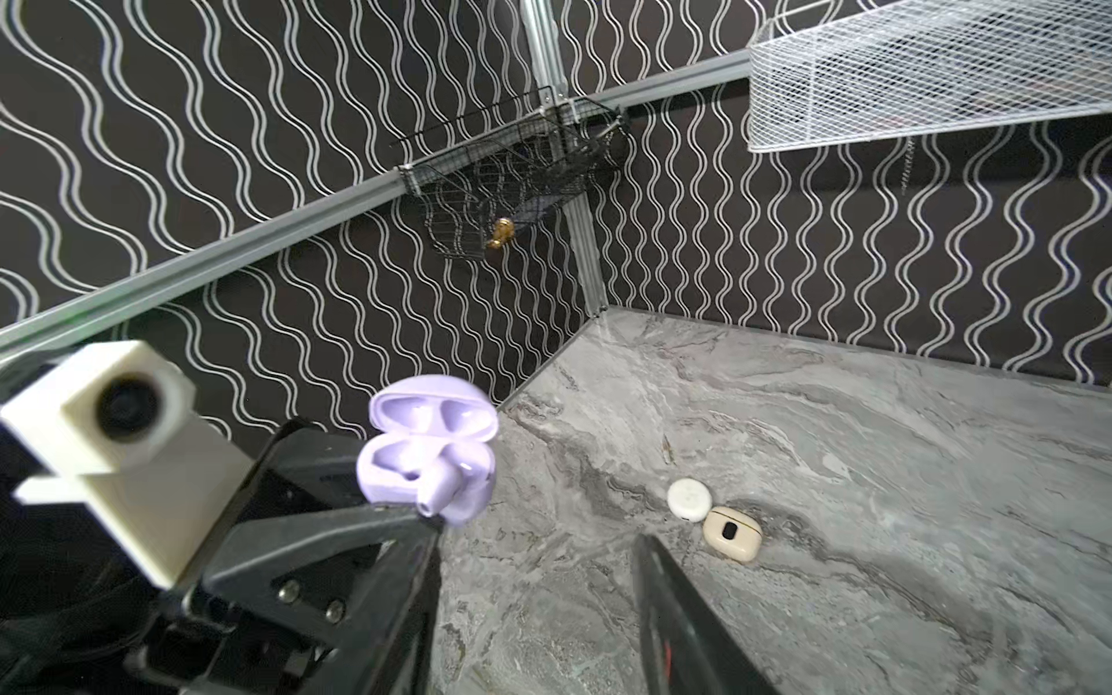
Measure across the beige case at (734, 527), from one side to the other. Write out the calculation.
True size ≈ 4.4 cm
Edge pixels: (723, 553), (741, 513)
Size in pixels = √((741 − 723)² + (553 − 513)²) = 44 px
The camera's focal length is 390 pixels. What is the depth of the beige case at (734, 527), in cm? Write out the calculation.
Depth = focal length × true size / size in pixels = 390 × 4.4 / 44 = 39.0 cm
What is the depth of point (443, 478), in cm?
12.9
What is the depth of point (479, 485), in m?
0.138
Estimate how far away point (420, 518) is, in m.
0.133
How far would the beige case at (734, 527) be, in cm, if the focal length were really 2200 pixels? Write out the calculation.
Depth = focal length × true size / size in pixels = 2200 × 4.4 / 44 = 220.0 cm
